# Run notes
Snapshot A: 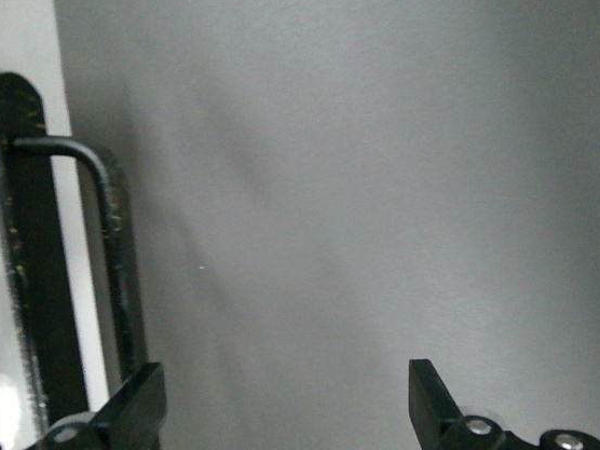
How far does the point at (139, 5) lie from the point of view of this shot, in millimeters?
277 millimetres
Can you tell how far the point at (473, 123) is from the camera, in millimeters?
287 millimetres
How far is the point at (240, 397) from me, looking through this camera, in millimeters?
325 millimetres
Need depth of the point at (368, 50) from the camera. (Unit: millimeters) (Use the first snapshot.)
279 millimetres
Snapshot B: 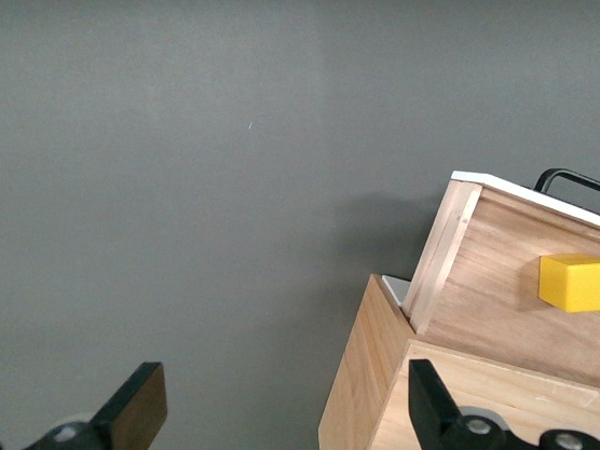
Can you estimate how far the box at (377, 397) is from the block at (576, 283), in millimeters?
226 millimetres
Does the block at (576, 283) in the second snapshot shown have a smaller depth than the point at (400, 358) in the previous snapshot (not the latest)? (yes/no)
no
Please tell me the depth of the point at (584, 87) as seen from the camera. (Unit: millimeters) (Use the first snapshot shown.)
280 millimetres
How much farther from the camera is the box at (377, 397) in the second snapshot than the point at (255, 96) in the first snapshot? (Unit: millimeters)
123 millimetres
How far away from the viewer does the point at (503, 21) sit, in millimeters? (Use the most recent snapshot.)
509 millimetres
